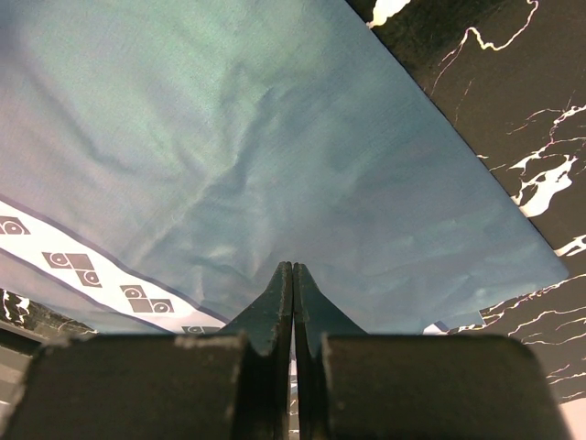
* **3D dist pixel (279,131) to pixel (399,299):** 0.147 m
* **pixel (59,71) z distance from camera:** 0.157 m
* **3D dist pixel (202,196) to pixel (241,187):** 0.023 m
* **range to pixel (568,317):** 0.256 m
* **depth excess of pixel (399,299) over pixel (279,131):** 0.078 m
* **farthest of pixel (175,46) and pixel (202,196):** pixel (202,196)
* **depth to pixel (241,187):** 0.194 m
